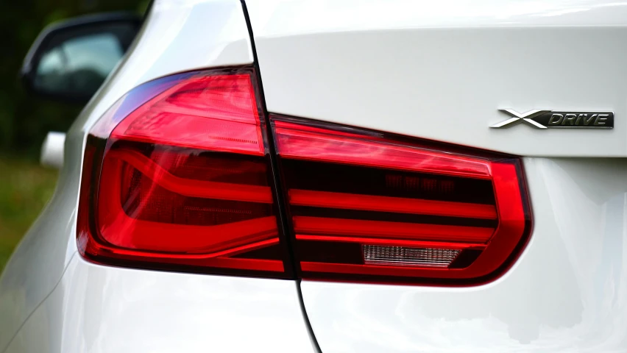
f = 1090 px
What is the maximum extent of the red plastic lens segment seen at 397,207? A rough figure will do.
approx. 25cm
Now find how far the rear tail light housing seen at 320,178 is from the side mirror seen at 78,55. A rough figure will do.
approx. 112cm
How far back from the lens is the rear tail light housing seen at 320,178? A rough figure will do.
approx. 109cm
